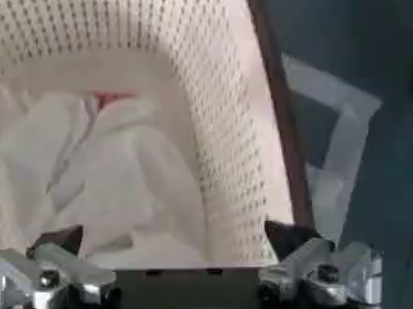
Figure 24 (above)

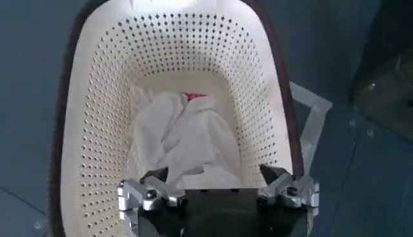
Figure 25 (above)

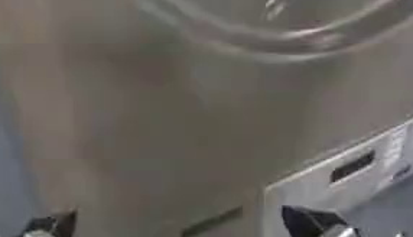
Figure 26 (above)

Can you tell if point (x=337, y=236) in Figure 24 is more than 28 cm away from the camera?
Yep
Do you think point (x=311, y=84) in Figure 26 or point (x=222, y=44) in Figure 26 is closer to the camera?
Point (x=222, y=44) in Figure 26 is closest.
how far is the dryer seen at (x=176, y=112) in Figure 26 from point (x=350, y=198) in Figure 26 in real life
roughly 35.5 cm
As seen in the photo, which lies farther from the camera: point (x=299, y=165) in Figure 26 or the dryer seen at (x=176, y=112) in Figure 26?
The farther one is point (x=299, y=165) in Figure 26.
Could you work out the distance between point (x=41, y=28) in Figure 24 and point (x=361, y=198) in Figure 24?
About 45.0 cm apart.
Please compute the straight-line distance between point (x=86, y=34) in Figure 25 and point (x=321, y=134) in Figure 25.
Best guess: 54.9 cm.
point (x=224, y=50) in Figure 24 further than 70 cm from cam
Nope
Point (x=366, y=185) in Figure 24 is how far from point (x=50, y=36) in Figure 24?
About 44.1 cm apart.
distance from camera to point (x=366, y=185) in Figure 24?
Maybe 56.7 cm.
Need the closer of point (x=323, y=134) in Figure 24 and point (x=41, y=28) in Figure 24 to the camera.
Point (x=41, y=28) in Figure 24, by the look of it.
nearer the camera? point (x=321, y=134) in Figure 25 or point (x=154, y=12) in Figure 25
Going with point (x=154, y=12) in Figure 25.
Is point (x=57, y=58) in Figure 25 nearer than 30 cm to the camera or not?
Nope
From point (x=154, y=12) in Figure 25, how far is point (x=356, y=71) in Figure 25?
I'd say 55.8 cm.
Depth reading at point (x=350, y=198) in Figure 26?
69.4 cm or so.
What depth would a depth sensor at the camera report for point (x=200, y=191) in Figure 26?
About 52.3 cm.
